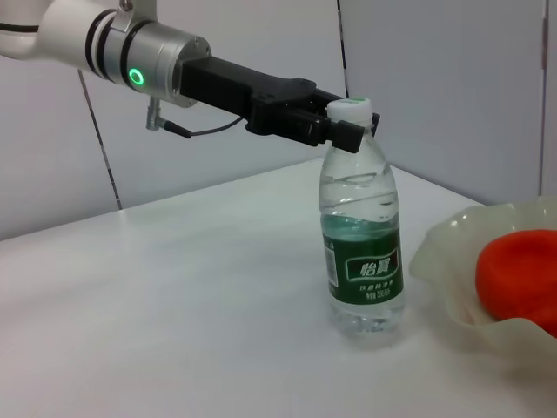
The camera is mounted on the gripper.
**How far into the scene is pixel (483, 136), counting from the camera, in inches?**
24.0 inches

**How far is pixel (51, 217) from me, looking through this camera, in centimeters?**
80.0 centimeters

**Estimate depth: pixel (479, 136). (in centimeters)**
61.4 centimeters

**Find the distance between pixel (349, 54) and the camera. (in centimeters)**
83.9 centimeters

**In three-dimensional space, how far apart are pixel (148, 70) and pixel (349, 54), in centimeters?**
51.2 centimeters

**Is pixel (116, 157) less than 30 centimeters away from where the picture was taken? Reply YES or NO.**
NO

